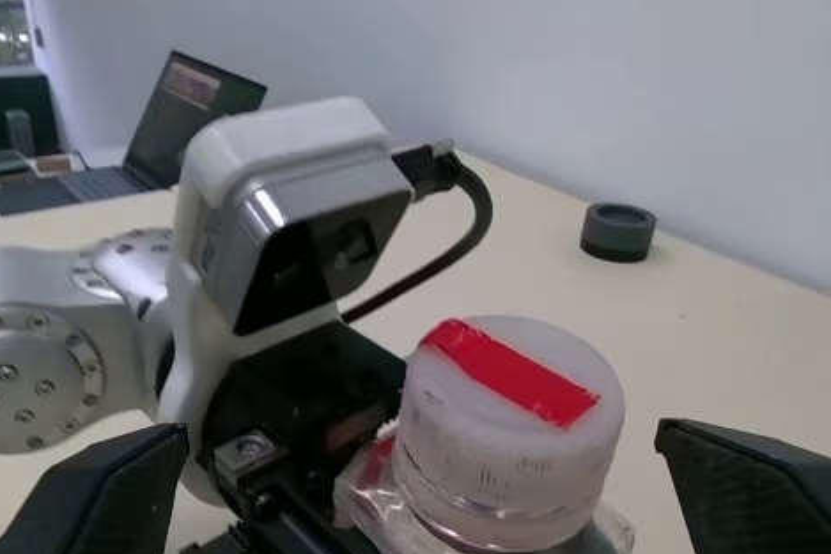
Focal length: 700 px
Question: How far from the camera would you say the red label strip at pixel x=511, y=374 is? Give it in millimeters.
Answer: 129 mm

Question: Quick check: width of the white cap at pixel x=502, y=466? Give it in millimeters.
Answer: 39 mm

Question: Tell me how long the red label strip at pixel x=511, y=374 is, end to end. Give it in millimeters.
Answer: 34 mm

Question: The white cap at pixel x=502, y=466 — depth? Give it in millimeters.
Answer: 121 mm

Question: How far back from the lens is the bottle at pixel x=475, y=498? Give it in millimeters.
Answer: 126 mm

